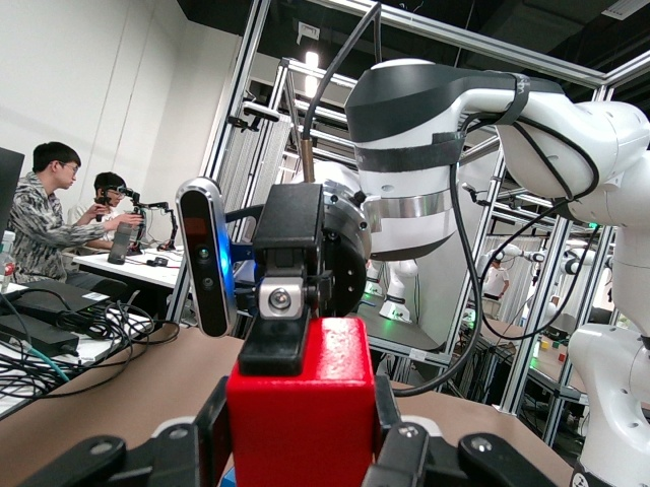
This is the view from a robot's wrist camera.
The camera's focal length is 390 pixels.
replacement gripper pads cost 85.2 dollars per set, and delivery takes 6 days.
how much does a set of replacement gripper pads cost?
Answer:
a set of replacement gripper pads costs 85.2 dollars.
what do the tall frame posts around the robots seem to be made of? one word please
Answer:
metal
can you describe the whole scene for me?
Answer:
a red block is held up close by a dark gripper, with a white robot arm and a camera with a blue light just behind it. metal frames and more robot arms fill the background on the right. on the left, two people sit at a white table near a messy pile of black cables.
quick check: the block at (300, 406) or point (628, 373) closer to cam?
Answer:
the block at (300, 406)
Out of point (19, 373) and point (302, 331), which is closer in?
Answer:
point (302, 331)
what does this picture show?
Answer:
it shows a robotics lab with white robot arms, a red block in a gripper up front and people sitting at a table on the left.
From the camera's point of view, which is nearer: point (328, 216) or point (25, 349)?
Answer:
point (328, 216)
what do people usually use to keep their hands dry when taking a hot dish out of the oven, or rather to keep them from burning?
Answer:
oven mitts
